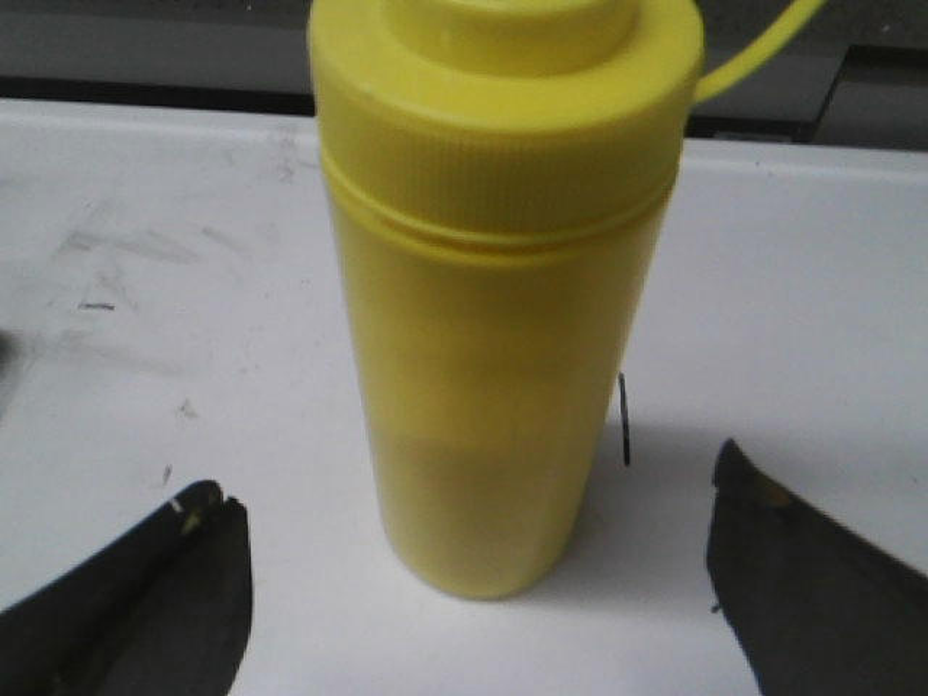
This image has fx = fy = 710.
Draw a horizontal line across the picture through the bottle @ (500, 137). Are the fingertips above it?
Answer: No.
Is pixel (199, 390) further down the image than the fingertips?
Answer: No.
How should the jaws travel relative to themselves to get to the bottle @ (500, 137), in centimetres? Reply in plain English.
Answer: 0.2 centimeters right, 6.2 centimeters up and 0.2 centimeters back from the fingertips.
